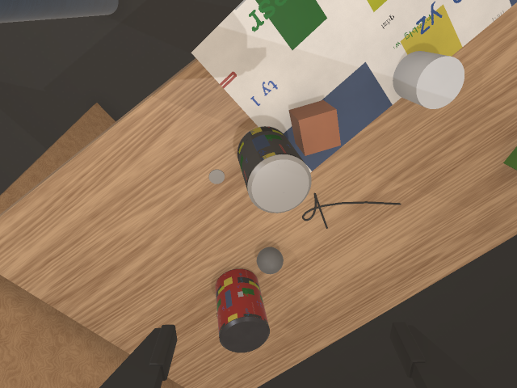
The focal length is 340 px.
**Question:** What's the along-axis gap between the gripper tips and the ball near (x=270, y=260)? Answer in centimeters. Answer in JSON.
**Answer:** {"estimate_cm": 33}

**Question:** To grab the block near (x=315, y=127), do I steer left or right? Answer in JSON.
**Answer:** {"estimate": "right"}

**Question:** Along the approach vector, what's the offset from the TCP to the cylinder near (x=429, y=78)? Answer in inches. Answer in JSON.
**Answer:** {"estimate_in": 13}

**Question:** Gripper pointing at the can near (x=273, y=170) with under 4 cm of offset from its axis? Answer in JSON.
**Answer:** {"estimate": true}

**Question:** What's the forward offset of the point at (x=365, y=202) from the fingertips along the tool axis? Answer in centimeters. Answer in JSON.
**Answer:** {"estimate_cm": 38}

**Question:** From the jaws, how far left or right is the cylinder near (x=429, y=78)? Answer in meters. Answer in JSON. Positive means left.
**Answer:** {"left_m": -0.20}

